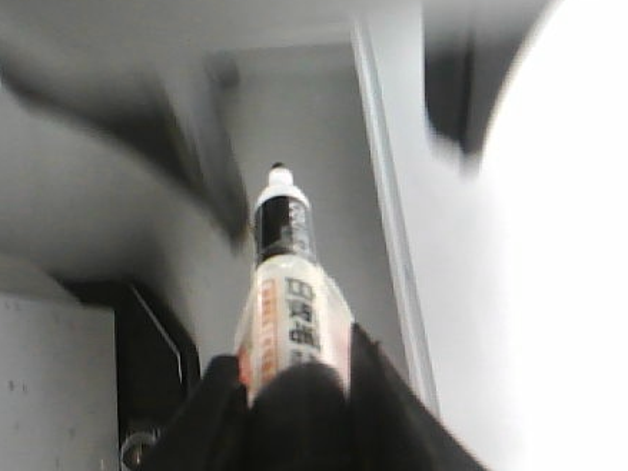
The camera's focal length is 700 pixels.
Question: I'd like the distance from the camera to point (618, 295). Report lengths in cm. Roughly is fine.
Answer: 34 centimetres.

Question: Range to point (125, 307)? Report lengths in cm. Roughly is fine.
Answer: 98 centimetres.

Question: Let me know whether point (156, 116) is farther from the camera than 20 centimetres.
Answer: No.

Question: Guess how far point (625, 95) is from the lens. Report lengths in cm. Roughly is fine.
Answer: 34 centimetres.

